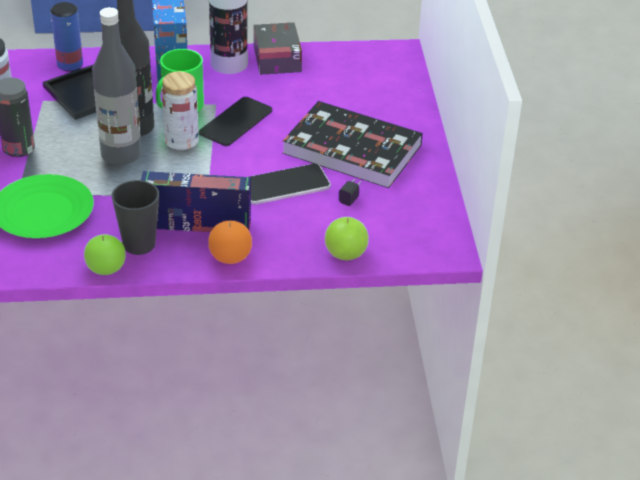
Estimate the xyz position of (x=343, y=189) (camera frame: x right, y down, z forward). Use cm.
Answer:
(4.2, -9.0, 237.2)

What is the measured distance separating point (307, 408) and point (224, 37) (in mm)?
798

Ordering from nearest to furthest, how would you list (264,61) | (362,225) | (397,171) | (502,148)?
(502,148) < (362,225) < (397,171) < (264,61)

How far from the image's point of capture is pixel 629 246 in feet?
10.687

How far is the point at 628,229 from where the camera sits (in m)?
3.307

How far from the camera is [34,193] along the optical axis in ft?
7.818

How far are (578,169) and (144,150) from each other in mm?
1412

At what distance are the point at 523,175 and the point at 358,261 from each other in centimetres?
128.8

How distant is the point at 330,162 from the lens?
246.2cm

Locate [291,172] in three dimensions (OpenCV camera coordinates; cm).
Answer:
(-5.2, -12.4, 244.6)

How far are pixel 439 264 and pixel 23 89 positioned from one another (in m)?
0.807

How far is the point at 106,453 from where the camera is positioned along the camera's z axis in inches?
107.03

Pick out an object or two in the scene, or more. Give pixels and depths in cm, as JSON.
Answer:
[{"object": "book", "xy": [352, 143], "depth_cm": 248.4}, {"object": "can", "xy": [67, 36], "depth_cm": 263.3}]

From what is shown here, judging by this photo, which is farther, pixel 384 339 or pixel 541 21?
pixel 541 21

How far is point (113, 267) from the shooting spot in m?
2.204

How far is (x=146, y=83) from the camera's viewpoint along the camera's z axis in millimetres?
2467

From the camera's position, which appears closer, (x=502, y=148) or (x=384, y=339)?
(x=502, y=148)

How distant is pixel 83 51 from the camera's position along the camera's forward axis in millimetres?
2749
